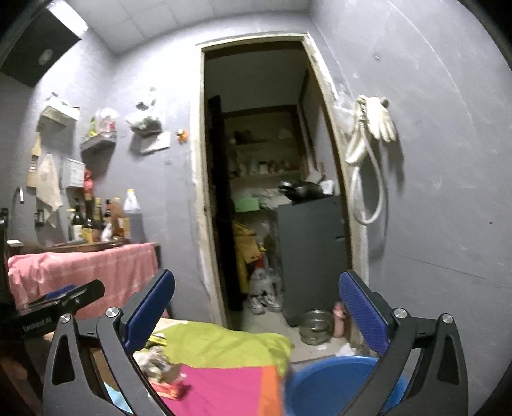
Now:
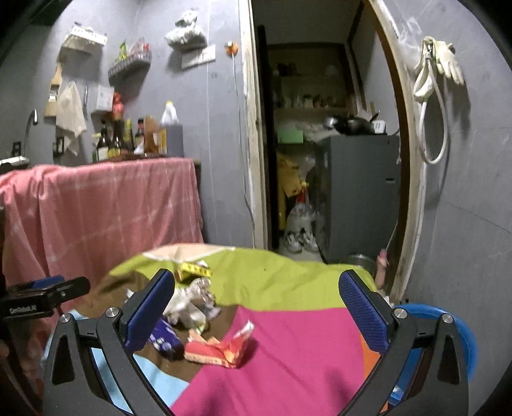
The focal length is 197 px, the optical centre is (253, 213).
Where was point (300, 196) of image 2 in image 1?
[259, 261]
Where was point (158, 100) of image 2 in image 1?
[122, 182]
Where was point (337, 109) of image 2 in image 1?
[290, 172]
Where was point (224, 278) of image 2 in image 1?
[175, 345]
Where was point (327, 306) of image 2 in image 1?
[242, 366]
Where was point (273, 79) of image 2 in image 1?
[229, 149]
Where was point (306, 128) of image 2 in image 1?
[262, 194]
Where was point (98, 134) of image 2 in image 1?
[73, 210]
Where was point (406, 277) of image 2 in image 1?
hidden
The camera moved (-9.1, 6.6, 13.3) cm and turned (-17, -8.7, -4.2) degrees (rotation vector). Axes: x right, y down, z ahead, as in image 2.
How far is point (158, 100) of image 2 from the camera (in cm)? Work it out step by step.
Same point in image 1: (122, 182)
Lens distortion: too large to triangulate
Depth by eye ≈ 75.1 cm
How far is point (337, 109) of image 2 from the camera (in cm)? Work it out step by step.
Same point in image 1: (290, 172)
Lens distortion: too large to triangulate
Depth by eye ≈ 168.4 cm
